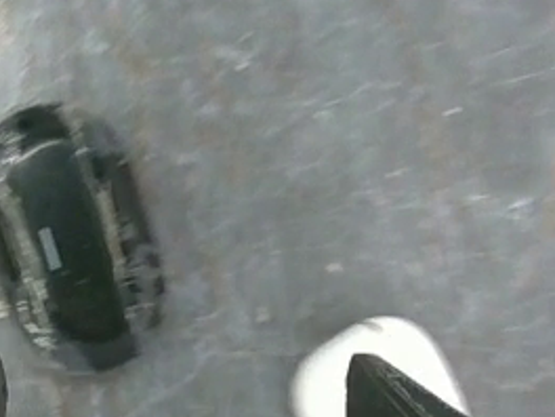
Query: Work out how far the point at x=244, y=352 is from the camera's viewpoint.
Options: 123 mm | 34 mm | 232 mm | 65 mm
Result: 232 mm
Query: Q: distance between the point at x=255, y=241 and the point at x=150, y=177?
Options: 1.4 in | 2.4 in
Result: 1.4 in
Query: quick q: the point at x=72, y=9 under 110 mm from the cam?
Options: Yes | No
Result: No
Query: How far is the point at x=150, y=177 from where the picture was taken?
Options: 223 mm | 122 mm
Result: 223 mm
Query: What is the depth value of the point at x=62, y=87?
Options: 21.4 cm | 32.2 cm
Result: 21.4 cm
